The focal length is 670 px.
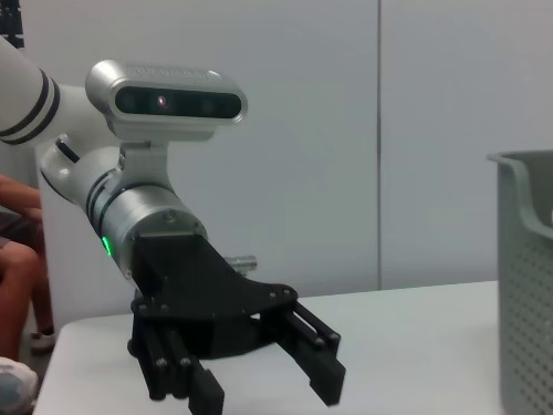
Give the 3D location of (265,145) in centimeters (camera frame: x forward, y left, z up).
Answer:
(79.5, 1.2, 7.4)

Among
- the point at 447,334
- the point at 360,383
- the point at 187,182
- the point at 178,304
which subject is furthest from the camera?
the point at 187,182

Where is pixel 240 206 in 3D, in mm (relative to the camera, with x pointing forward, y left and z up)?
(807, 43, 1)

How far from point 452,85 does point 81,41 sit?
43.3 cm

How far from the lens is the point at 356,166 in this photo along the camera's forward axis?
32.18 inches

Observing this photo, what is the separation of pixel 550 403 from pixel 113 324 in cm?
47.8

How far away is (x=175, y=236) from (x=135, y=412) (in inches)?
6.70

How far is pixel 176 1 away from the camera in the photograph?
744 mm

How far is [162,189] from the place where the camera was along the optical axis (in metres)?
0.485

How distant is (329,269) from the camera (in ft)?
2.758

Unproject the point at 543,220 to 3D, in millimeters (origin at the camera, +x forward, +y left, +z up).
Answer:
(520, -208, -10)

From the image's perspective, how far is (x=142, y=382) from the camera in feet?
1.943

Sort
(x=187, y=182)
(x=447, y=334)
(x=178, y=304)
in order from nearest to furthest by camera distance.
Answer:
(x=178, y=304) < (x=447, y=334) < (x=187, y=182)

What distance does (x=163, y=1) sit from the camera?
742mm

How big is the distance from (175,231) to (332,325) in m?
0.304

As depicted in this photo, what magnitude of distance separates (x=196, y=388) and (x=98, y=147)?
0.820ft

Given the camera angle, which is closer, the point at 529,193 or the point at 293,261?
the point at 529,193

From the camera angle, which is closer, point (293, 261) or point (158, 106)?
point (158, 106)

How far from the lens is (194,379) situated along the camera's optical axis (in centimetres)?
35.1

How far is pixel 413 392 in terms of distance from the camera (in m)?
0.555

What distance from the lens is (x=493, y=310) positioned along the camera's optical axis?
749 millimetres

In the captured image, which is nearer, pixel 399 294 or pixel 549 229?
pixel 549 229

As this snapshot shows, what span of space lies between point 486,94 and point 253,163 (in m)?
0.297
